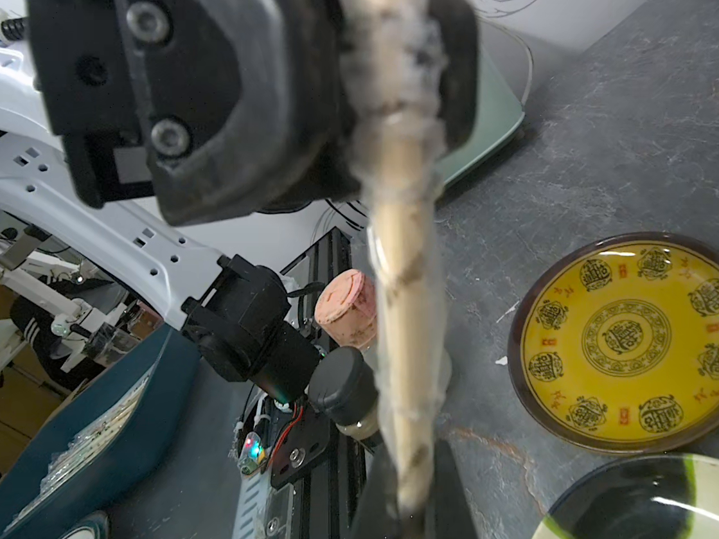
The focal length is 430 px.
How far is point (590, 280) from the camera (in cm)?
32.2
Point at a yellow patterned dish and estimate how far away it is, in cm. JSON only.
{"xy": [639, 328], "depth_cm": 27.5}
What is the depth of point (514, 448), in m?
0.28
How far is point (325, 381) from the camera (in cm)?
26.5
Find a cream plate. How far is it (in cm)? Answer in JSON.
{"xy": [669, 529], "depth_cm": 19.9}
